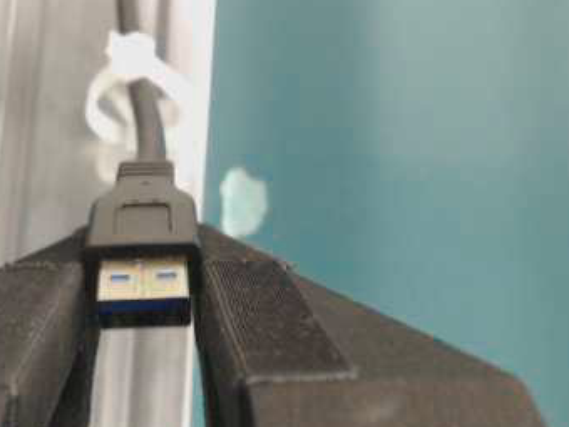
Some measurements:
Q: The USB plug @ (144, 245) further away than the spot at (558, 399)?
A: Nope.
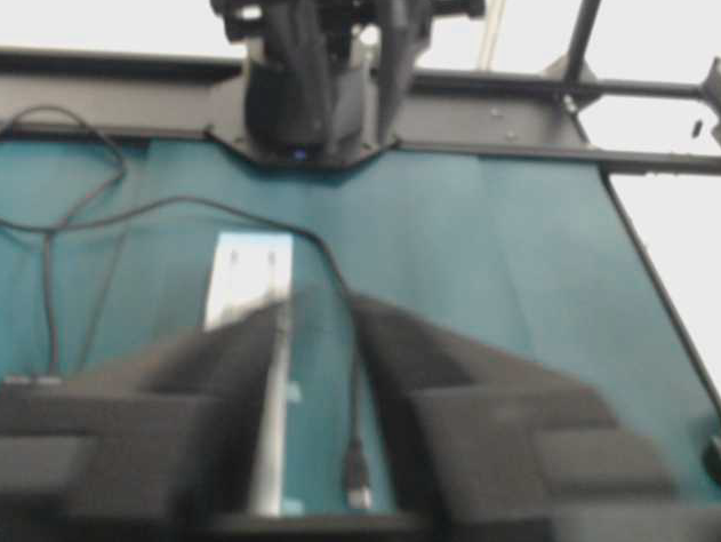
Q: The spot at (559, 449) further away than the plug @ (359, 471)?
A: Nope.
